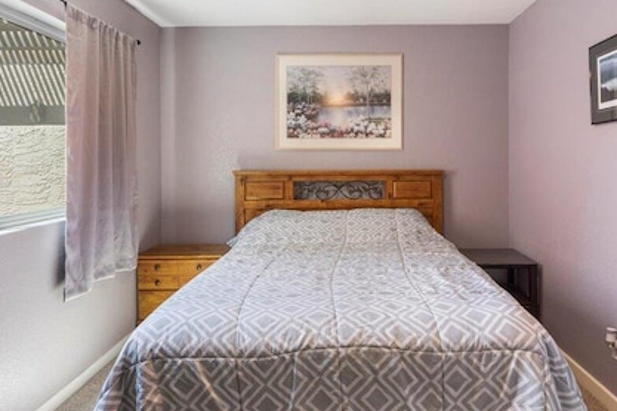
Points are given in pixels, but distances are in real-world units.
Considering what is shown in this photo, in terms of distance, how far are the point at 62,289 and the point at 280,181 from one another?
1636 mm

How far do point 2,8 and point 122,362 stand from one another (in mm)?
1850

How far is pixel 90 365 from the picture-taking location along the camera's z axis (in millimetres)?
2640

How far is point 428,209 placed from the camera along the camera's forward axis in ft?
10.5

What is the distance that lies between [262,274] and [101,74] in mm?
1656

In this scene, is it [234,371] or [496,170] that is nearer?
[234,371]

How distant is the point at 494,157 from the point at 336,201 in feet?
4.69

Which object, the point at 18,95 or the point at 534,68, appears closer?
the point at 18,95

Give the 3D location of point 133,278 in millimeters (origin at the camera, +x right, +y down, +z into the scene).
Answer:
(-1319, 544, 3120)

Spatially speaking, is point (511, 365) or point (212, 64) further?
point (212, 64)

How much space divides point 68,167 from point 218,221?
4.49 ft

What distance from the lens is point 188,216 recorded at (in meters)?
3.49

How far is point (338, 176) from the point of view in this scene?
3.25m

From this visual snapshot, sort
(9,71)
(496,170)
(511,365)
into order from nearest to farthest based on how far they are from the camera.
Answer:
1. (511,365)
2. (9,71)
3. (496,170)

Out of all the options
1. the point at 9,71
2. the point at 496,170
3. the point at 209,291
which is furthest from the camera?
the point at 496,170

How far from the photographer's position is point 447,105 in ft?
10.4

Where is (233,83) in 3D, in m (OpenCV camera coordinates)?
(-0.64, -1.08, 3.35)

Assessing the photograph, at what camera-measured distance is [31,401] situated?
7.08 ft

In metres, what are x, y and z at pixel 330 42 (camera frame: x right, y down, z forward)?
(0.21, -1.43, 3.22)

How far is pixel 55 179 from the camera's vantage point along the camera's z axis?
8.04ft

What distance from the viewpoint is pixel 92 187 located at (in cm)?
243

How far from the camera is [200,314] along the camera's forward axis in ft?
4.99

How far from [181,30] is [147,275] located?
2.10 meters
